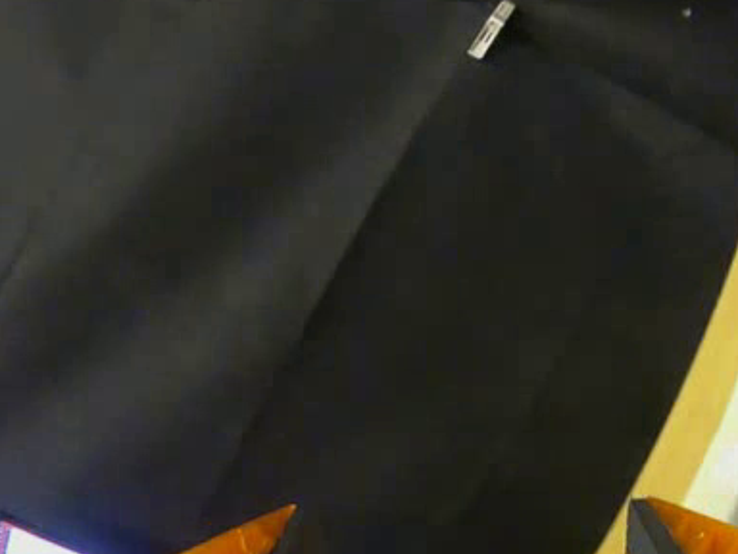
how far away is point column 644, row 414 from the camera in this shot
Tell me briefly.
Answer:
About 87.1 centimeters.
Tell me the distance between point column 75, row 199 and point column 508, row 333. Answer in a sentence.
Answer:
I'd say 63.1 centimeters.
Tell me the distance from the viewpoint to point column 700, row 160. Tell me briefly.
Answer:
About 90.4 centimeters from the camera.
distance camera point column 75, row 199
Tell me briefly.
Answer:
Approximately 78.5 centimeters.
